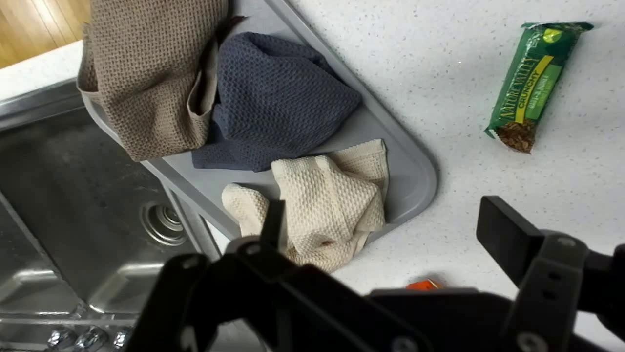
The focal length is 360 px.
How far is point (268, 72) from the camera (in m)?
0.342
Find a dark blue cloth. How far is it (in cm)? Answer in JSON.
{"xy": [285, 105], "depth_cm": 36.7}
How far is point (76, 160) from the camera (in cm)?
74.2
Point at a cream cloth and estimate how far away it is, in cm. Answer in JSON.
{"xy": [333, 185], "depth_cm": 40.3}
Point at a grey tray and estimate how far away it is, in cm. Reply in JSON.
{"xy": [198, 185], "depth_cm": 51.8}
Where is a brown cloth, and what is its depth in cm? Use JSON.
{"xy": [146, 78], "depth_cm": 38.1}
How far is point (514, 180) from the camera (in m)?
0.406
